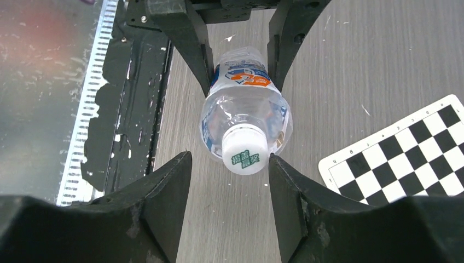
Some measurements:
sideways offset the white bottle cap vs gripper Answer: 1.1 centimeters right.
